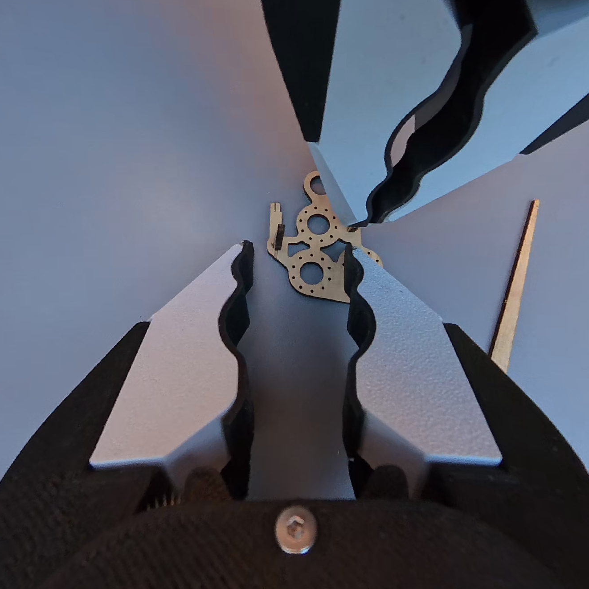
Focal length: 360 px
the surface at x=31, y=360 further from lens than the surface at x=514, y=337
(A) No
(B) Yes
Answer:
A
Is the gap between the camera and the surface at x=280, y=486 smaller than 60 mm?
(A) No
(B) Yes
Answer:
A
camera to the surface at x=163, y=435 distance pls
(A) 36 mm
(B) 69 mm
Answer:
B
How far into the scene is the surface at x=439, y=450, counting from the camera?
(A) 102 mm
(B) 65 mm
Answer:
B
